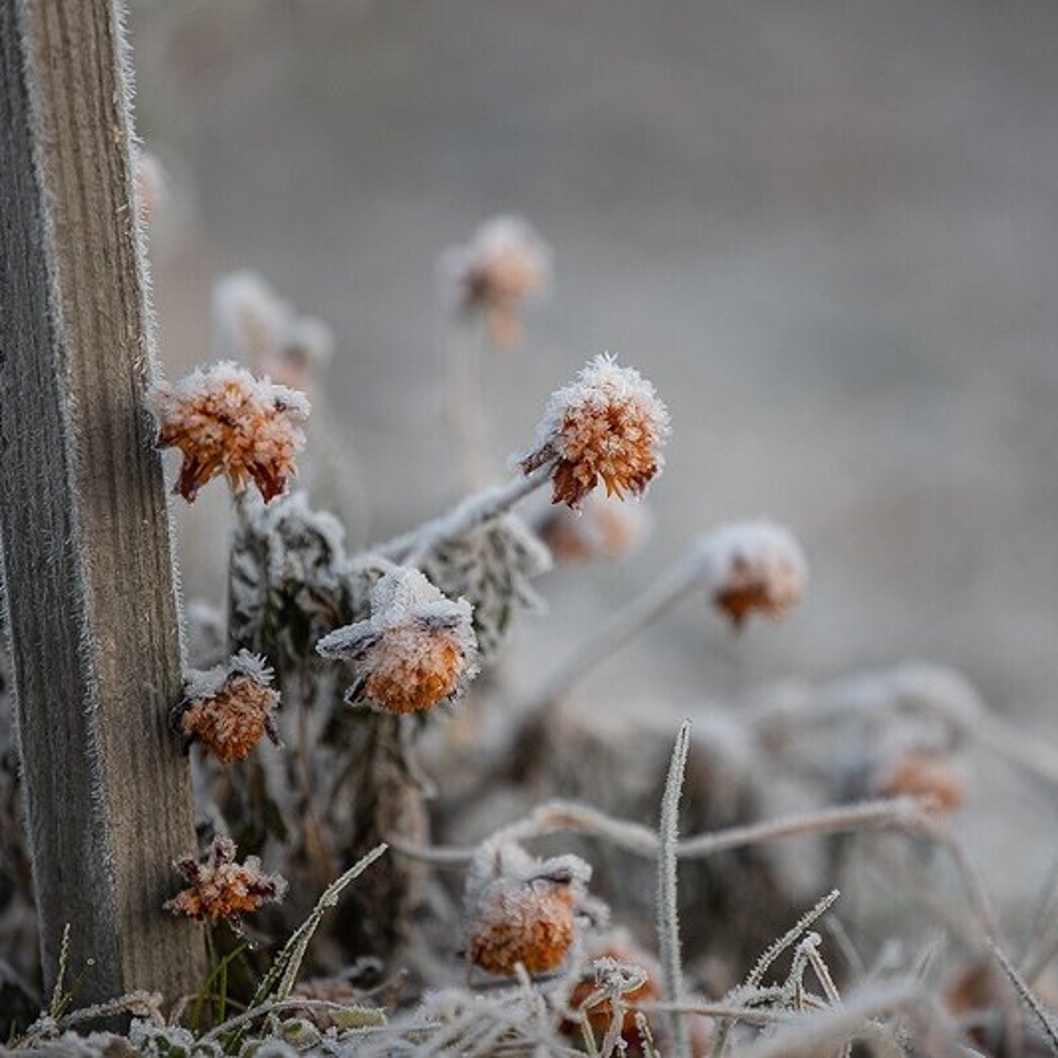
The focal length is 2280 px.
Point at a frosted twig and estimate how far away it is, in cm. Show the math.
Position in the image: (685, 846)
Edge pixels: (392, 842), (939, 822)
Size in the image = √((939 - 392)² + (842 - 822)²) = 547 px
Physical size ≈ 10.9 cm
Depth = focal length × physical size / size in the image = 2280 × 10.9 / 547 = 45.4 cm
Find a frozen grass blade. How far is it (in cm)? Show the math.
Position in the image: (667, 888)
Edge pixels: (671, 1047), (683, 721)
Size in the image = √((683 - 671)² + (1047 - 721)²) = 326 px
Physical size ≈ 5.8 cm
Depth = focal length × physical size / size in the image = 2280 × 5.8 / 326 = 40.6 cm
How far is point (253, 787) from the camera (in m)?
0.433
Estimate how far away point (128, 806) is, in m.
0.399
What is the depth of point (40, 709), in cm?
39.8
